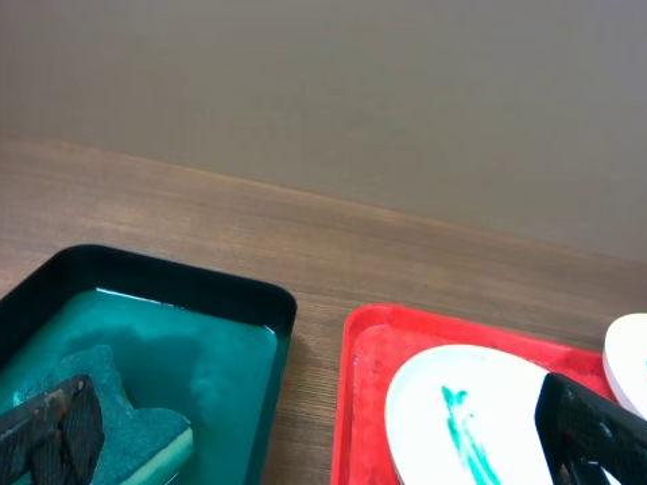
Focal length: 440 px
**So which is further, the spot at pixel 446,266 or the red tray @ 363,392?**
The spot at pixel 446,266 is deeper.

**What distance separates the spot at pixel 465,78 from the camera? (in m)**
Roughly 0.543 m from the viewpoint.

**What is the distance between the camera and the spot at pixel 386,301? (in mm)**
Close to 433 mm.

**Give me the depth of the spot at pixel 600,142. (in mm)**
Around 576 mm.

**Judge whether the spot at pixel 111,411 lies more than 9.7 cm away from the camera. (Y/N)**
Y

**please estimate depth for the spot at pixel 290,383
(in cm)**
Estimated at 31.7 cm.

